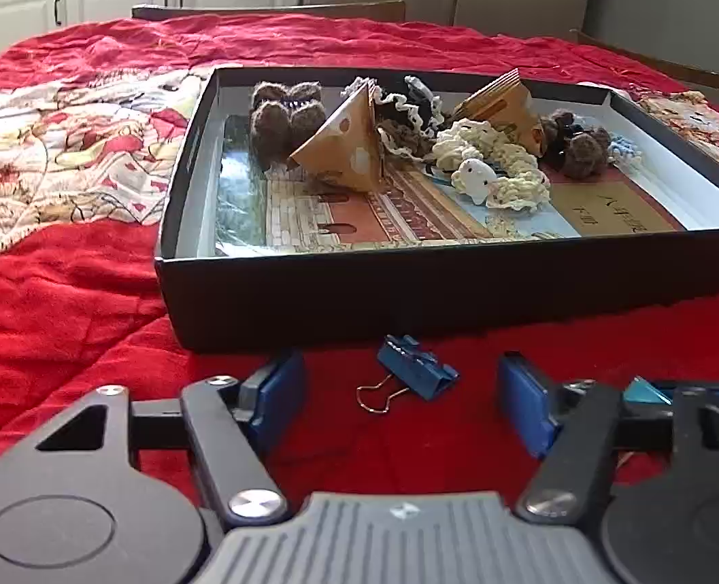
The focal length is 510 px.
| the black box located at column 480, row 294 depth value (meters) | 0.180 |
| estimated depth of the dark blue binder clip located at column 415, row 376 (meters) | 0.169 |
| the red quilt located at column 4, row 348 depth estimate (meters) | 0.164 |
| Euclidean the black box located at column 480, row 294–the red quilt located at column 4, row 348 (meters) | 0.187 |
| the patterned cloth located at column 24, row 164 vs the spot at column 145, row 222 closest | spot at column 145, row 222 |
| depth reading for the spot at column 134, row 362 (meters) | 0.168 |
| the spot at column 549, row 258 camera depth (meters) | 0.176 |
